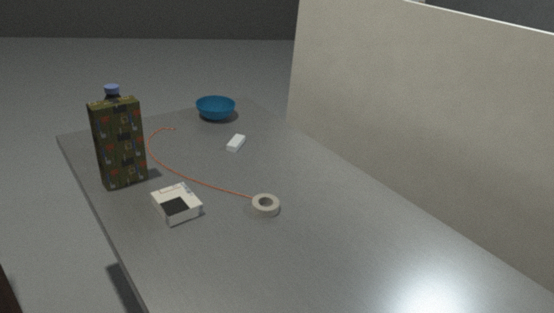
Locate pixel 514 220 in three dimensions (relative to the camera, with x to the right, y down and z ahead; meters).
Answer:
(0.574, 0.154, 0.880)

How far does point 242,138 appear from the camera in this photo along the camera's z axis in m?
0.993

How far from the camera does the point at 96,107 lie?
2.267 feet

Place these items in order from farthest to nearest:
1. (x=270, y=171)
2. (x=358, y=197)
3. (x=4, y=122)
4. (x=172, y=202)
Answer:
1. (x=4, y=122)
2. (x=270, y=171)
3. (x=358, y=197)
4. (x=172, y=202)

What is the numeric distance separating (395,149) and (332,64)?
350 mm

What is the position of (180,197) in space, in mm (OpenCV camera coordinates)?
(-196, 84, 741)

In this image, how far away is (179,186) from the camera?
772 mm

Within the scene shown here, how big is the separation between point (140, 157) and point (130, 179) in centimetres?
5.6

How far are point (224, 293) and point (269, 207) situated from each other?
21.4cm

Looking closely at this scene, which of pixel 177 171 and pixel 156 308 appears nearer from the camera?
pixel 156 308

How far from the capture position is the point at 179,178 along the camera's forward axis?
844 millimetres

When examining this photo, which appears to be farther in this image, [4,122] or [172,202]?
[4,122]

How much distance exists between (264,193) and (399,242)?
295mm

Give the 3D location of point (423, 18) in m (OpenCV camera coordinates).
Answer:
(0.371, -0.351, 0.924)

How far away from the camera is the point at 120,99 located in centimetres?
72.9

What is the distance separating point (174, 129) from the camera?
3.394ft

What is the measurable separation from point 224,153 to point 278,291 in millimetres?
440

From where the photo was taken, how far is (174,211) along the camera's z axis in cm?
70.5

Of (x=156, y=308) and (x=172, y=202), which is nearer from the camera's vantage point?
(x=156, y=308)

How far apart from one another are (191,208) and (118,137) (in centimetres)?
21.0

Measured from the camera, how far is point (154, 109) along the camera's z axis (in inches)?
97.75

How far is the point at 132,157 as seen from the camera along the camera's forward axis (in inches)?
30.75

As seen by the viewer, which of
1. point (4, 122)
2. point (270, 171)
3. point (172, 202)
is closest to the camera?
point (172, 202)
